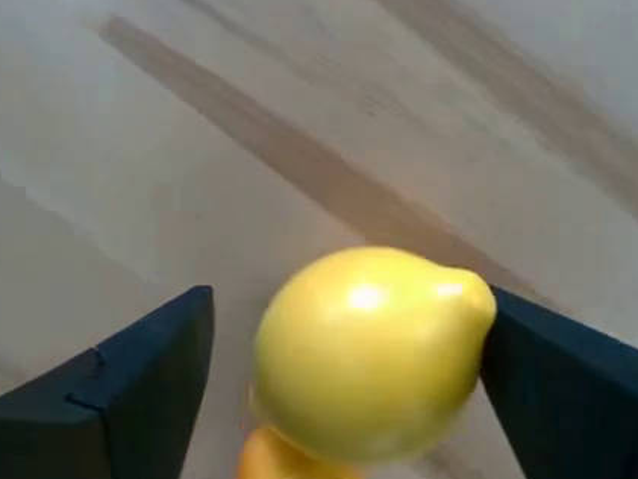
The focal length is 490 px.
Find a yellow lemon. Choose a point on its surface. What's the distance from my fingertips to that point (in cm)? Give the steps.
Where the fingertips would meet: pixel (349, 301), depth ≈ 10.9 cm
Yellow lemon: pixel (378, 320), depth ≈ 8.8 cm
Forward = object depth - fingertip depth = 8.8 - 10.9 = -2.1 cm
Right of the fingertips ≈ 0.3 cm
Down from the fingertips ≈ 0.0 cm
Straight-line distance = sqrt(forward^2 + right^2 + down^2) = sqrt((-2.1)^2 + 0.3^2 + 0.0^2) = 2.1 cm
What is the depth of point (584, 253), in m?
0.118
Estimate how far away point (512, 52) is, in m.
0.108
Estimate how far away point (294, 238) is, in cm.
12.3
